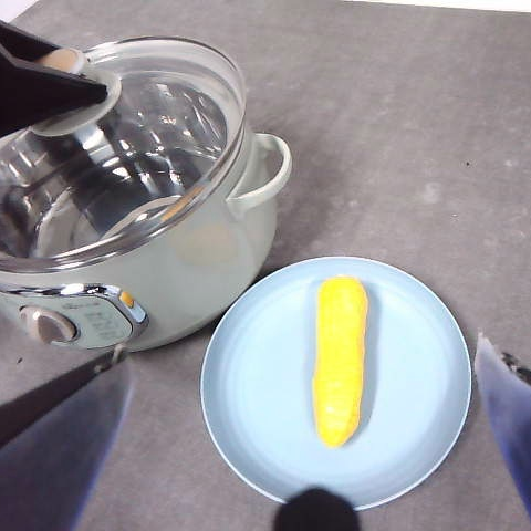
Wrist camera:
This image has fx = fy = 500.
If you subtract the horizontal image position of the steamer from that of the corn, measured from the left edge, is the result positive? yes
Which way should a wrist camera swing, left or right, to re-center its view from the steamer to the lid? left
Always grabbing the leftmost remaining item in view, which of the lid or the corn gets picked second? the corn
